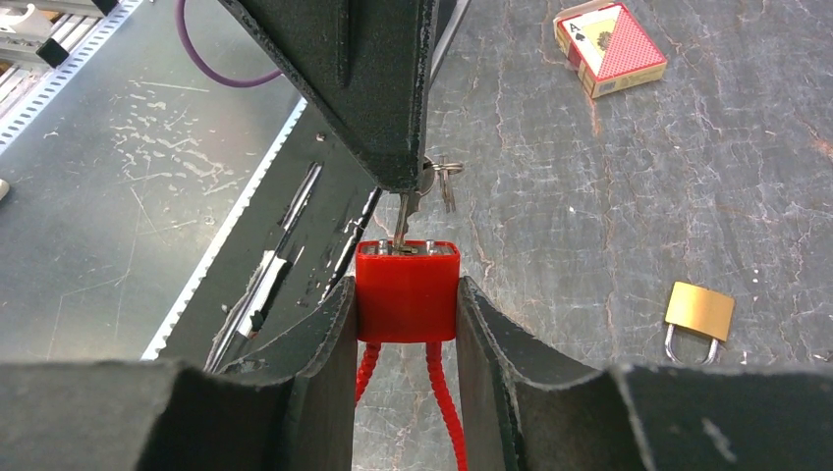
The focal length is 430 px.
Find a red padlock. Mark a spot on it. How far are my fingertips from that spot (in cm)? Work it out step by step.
Where the fingertips would meet: at (409, 284), depth ≈ 15.0 cm
Red padlock: at (409, 279), depth ≈ 13.2 cm
Ahead = object depth − fingertip depth = 13.2 − 15.0 = -1.8 cm
Right of the fingertips ≈ 0.0 cm
Down from the fingertips ≈ -0.4 cm
Distance = √(ahead² + right² + down²) = √((-1.8)² + 0.0² + (-0.4)²) = 1.8 cm
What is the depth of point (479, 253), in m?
0.34
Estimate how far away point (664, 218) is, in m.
0.33
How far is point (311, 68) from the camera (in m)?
0.11
